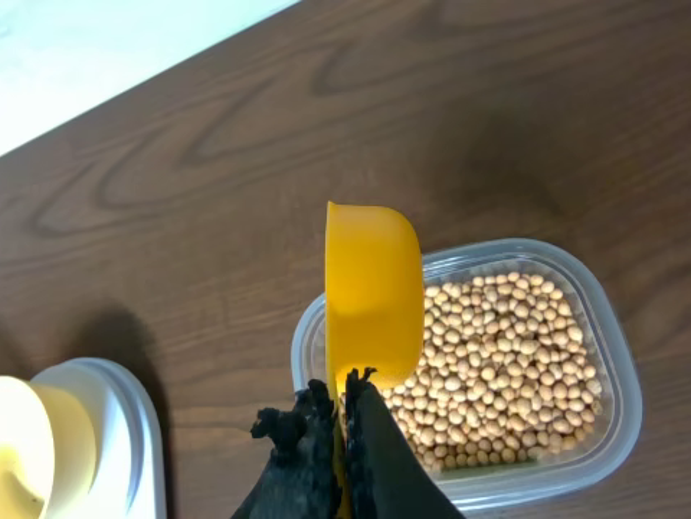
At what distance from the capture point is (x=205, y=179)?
400 mm

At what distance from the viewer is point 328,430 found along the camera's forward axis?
7.9 centimetres

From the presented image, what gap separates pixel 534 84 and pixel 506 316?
0.575 feet

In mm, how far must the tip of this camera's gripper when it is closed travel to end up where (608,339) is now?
166

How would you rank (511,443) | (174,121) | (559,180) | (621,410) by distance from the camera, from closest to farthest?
(621,410), (511,443), (559,180), (174,121)

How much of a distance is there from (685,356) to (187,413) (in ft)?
1.075

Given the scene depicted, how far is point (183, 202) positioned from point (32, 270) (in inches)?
7.36

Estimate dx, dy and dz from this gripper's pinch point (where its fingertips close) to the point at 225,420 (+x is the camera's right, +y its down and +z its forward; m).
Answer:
(-0.085, 0.085, 0.248)

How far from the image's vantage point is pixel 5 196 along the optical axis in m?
0.489

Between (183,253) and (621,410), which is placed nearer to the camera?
(621,410)

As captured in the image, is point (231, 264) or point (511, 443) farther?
point (231, 264)

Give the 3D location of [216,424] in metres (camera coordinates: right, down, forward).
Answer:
(-0.096, 0.123, 0.345)

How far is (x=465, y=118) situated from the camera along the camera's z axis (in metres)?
0.334

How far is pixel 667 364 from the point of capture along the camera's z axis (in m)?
0.263

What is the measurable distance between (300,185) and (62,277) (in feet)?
0.838

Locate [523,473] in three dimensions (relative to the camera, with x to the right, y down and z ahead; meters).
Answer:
(0.081, 0.098, 0.216)

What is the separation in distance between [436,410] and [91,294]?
330 millimetres

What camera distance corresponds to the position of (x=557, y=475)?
0.686 ft

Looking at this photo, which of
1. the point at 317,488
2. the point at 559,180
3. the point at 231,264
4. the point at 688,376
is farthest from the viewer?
the point at 231,264

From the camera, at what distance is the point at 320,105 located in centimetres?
37.8

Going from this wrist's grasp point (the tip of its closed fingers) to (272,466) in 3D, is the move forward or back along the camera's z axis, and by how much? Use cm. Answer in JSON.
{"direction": "back", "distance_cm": 2.6}

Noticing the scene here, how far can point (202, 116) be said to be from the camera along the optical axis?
418mm

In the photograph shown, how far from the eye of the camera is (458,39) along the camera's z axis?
1.149 ft

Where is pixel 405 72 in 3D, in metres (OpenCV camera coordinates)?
(0.045, -0.143, 0.359)

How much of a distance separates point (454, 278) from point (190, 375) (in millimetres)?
224

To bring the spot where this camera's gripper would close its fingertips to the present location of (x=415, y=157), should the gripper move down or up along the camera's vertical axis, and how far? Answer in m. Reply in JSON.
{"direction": "up", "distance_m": 0.108}

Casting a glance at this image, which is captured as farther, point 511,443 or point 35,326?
point 35,326
